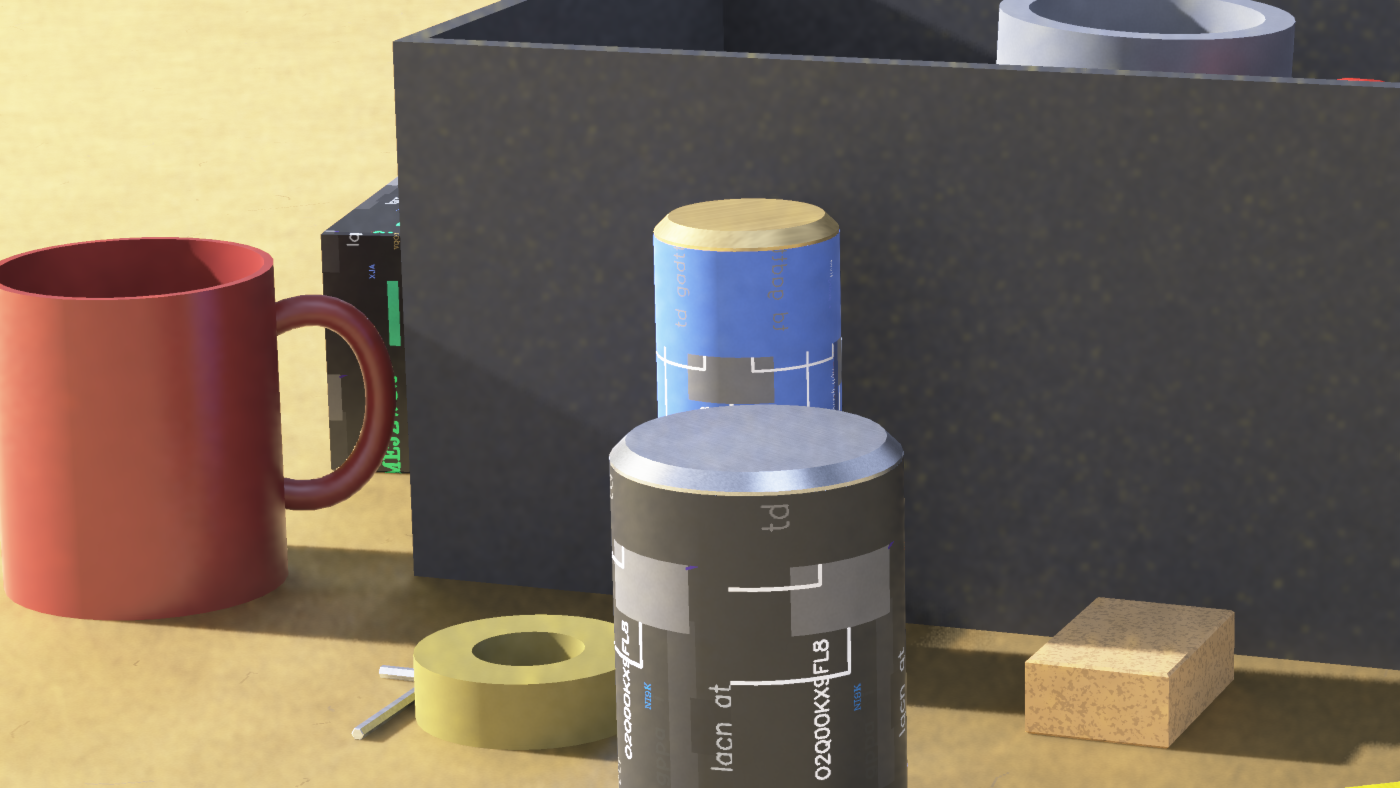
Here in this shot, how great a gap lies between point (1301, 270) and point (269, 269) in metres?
0.321

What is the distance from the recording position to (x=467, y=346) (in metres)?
1.343

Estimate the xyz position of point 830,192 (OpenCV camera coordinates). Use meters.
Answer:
(0.039, -0.059, 1.286)

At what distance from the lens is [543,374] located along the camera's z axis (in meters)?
1.336

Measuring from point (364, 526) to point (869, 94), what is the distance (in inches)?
10.09

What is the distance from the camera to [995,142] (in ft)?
4.142

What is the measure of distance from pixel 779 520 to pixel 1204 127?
240 millimetres

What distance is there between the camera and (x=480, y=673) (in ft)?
3.968

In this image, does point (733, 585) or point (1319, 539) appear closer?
point (733, 585)

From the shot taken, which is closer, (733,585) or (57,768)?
(733,585)

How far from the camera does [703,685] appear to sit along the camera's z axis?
1.076 m

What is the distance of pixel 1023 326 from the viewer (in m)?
1.273

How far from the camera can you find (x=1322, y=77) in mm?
1482

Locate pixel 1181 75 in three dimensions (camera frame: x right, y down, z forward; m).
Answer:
(0.137, -0.091, 1.241)

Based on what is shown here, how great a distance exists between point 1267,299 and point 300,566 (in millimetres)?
331

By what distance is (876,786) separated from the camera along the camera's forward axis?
1.093 meters

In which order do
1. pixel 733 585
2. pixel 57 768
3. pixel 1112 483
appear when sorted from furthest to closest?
1. pixel 1112 483
2. pixel 57 768
3. pixel 733 585
